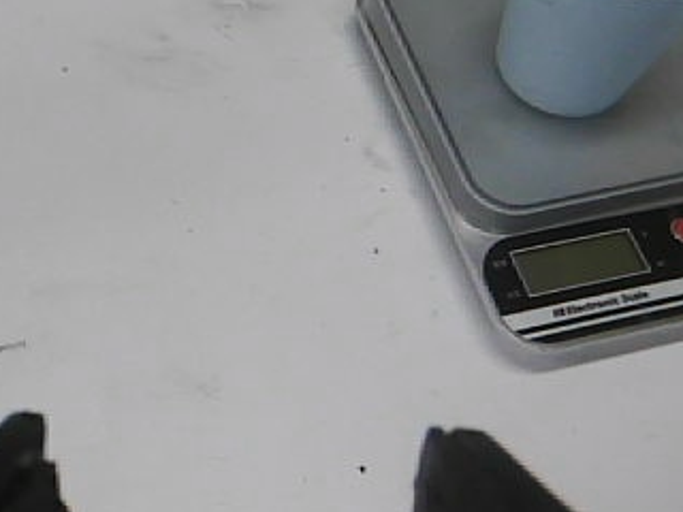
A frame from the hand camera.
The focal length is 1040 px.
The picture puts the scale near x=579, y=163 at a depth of 0.44 m.
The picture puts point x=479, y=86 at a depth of 0.45 m.
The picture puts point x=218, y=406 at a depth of 0.39 m.
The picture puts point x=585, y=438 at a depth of 0.41 m.
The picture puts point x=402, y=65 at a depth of 0.46 m.
